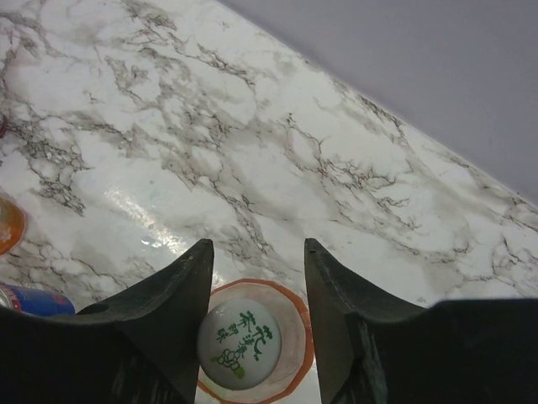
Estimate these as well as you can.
Suppose you skip the orange bottle @ x=12, y=216 except when it is nearer the camera than the white cap @ x=239, y=340. Do you skip the orange bottle @ x=12, y=216?
(a) yes
(b) no
a
Sweeping your eyes across this photo in one direction, from which side, left or right, should you start so that the white cap @ x=239, y=340 is seen before the orange bottle @ x=12, y=216?
(a) left
(b) right
b
After turning this image a quarter turn counterclockwise, is the white cap @ x=239, y=340 below or above the orange bottle @ x=12, y=216?
(a) below
(b) above
b
A scan reads the image's pixels row by row starting from the bottom. Which does it reach first, the white cap @ x=239, y=340 or the orange bottle @ x=12, y=216?
(a) the orange bottle
(b) the white cap
b
